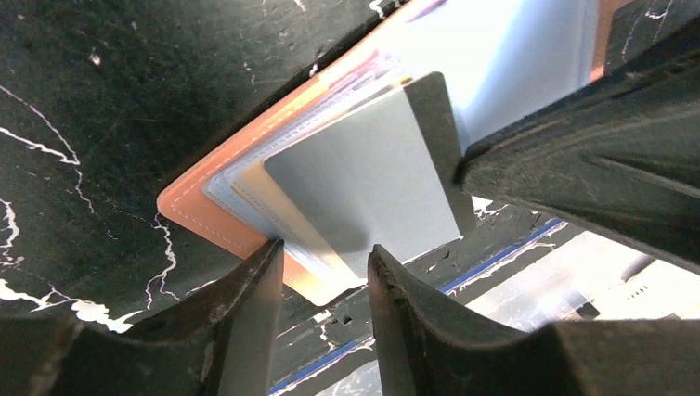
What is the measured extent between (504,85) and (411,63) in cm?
4.2

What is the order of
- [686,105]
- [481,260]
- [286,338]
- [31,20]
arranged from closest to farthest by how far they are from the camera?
[31,20] < [686,105] < [286,338] < [481,260]

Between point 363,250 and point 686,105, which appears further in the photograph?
point 363,250

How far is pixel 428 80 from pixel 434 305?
67 millimetres

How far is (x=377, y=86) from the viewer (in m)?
0.114

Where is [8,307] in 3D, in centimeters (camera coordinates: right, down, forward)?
(-9.8, 3.1, 10.9)

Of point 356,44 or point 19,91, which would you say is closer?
point 19,91

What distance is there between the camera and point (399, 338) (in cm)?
7.7

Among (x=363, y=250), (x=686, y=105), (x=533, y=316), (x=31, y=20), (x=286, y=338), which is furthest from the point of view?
(x=533, y=316)

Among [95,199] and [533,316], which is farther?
[533,316]

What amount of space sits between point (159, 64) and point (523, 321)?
0.548 meters

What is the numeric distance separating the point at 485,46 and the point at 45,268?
14.3 cm

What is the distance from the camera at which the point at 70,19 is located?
72mm

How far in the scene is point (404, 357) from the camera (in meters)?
0.073

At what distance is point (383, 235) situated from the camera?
15.9 cm

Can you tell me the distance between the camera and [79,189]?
0.313ft

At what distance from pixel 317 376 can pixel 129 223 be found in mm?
210

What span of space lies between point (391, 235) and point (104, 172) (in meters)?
0.103

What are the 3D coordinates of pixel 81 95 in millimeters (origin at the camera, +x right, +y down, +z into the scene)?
(-57, -22, 81)

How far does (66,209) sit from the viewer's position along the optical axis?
3.83 inches

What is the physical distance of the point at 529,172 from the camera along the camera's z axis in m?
0.123

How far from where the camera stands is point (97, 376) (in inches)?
1.43

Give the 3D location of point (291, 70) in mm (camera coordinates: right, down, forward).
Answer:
(-15, -33, 104)
